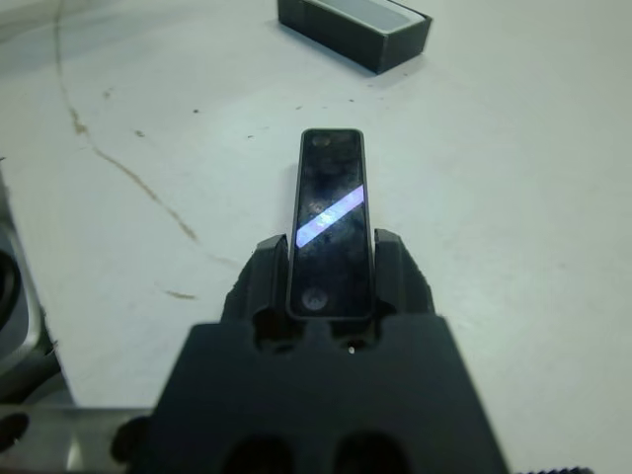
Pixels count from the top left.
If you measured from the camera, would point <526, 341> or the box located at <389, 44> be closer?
Point <526, 341>.

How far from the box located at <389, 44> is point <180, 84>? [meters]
I get 0.128m.

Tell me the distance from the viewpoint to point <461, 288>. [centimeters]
That's 10.8cm.

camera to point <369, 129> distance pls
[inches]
6.1in from the camera.

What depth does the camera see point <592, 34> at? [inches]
Close to 8.9in.

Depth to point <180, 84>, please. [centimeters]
The camera is 17.4cm from point <180, 84>.

